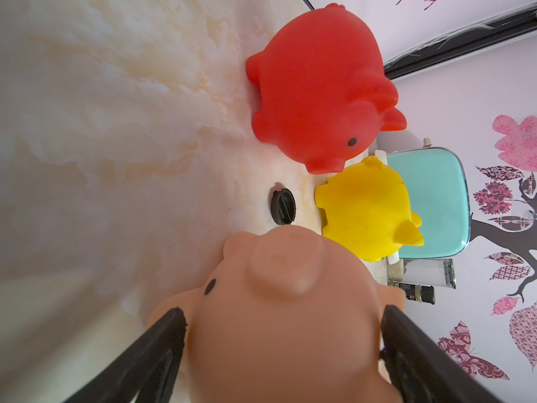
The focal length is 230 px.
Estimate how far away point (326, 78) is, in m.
0.153
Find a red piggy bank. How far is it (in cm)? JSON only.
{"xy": [329, 95], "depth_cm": 15.3}
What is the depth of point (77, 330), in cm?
9.1
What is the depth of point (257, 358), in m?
0.076
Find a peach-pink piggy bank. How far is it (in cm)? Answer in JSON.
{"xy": [285, 311], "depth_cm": 8.2}
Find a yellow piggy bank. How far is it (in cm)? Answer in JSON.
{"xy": [363, 197], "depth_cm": 25.5}
